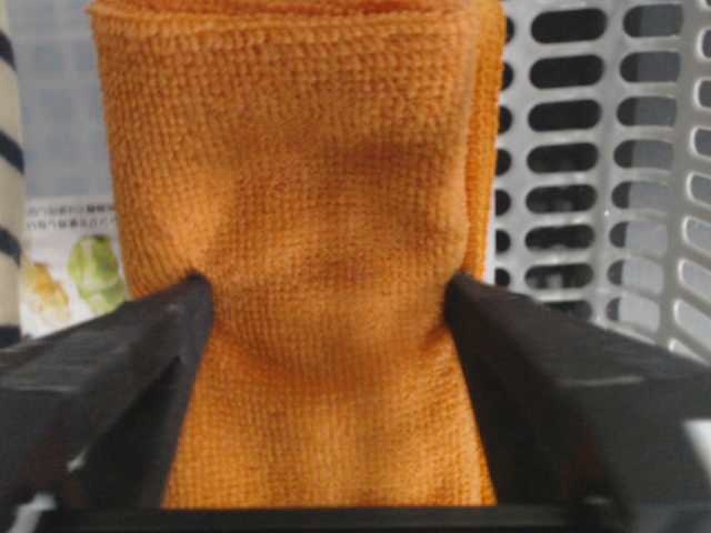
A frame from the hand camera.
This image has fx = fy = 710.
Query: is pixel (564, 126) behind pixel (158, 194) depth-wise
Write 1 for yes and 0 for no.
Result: 1
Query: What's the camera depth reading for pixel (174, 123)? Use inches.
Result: approx. 5.5 inches
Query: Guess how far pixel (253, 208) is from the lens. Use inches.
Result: approx. 6.0 inches
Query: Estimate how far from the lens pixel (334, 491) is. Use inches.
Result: approx. 6.5 inches
